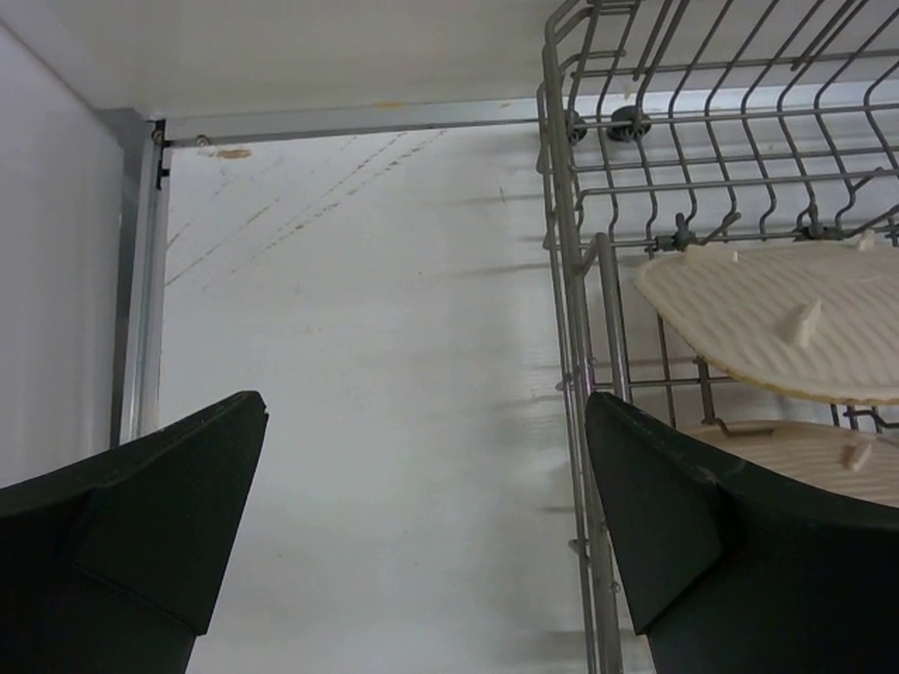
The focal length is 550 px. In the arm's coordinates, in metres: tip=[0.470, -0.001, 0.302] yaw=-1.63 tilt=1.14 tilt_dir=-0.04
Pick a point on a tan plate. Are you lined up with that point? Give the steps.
Tan plate: pixel (844, 462)
Going straight down, the gripper lands at: (459, 458)
Offset right in the image ≈ 0.233 m
Offset up in the image ≈ -0.009 m
Image right, in the arm's axes = (cos(yaw), sin(yaw)) = (cos(-1.63), sin(-1.63)) = (-0.059, -0.998)
Image up, in the arm's axes = (-sin(yaw), cos(yaw)) = (0.998, -0.059)
Move = offset right × image right + offset up × image up = 0.233 × (-0.059, -0.998) + (-0.009) × (0.998, -0.059) = (-0.023, -0.232) m
Target = tip + move = (0.470, -0.001) + (-0.023, -0.232) = (0.447, -0.233) m
Distance to move = √((-0.023)² + (-0.232)²) = 0.233 m
Lined up (within 0.02 m)? 0.233 ≥ 0.02, so no
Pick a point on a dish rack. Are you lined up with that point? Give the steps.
Dish rack: pixel (735, 122)
Going straight down, the gripper lands at: (459, 458)
Offset right in the image ≈ 0.230 m
Offset up in the image ≈ 0.266 m
Image right, in the arm's axes = (cos(yaw), sin(yaw)) = (cos(-1.63), sin(-1.63)) = (-0.059, -0.998)
Image up, in the arm's axes = (-sin(yaw), cos(yaw)) = (0.998, -0.059)
Move = offset right × image right + offset up × image up = 0.230 × (-0.059, -0.998) + 0.266 × (0.998, -0.059) = (0.252, -0.245) m
Target = tip + move = (0.470, -0.001) + (0.252, -0.245) = (0.722, -0.246) m
Distance to move = √(0.252² + (-0.245)²) = 0.351 m
Lined up (within 0.02 m)? 0.351 ≥ 0.02, so no
